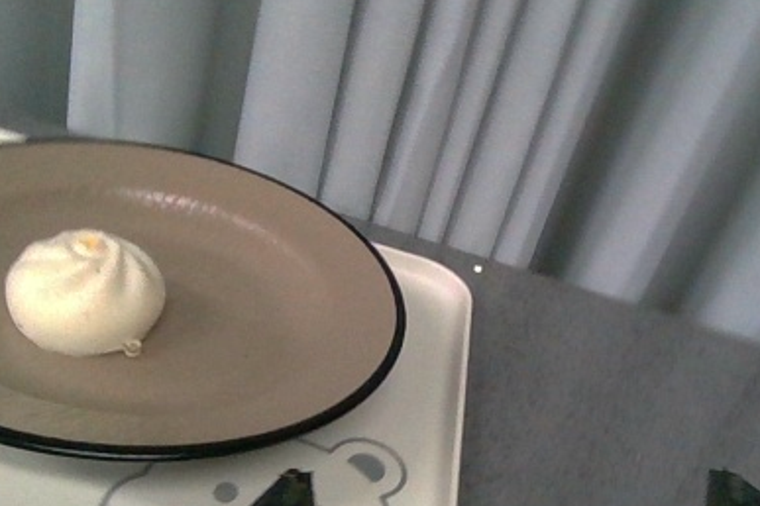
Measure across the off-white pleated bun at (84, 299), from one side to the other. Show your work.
Physical span ≈ 5.0 cm
Edges: (83, 356), (87, 230)
Span in pixels = √((87 − 83)² + (356 − 230)²) = 126 px
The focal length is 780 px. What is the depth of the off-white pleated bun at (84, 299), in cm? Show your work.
Distance from the camera = focal length × physical span / span in pixels = 780 × 5.0 / 126 = 31.0 cm
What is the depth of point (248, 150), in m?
0.500
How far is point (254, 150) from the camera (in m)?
0.497
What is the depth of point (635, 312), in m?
0.542
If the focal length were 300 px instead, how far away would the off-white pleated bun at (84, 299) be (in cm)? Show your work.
Distance from the camera = focal length × physical span / span in pixels = 300 × 5.0 / 126 = 11.9 cm
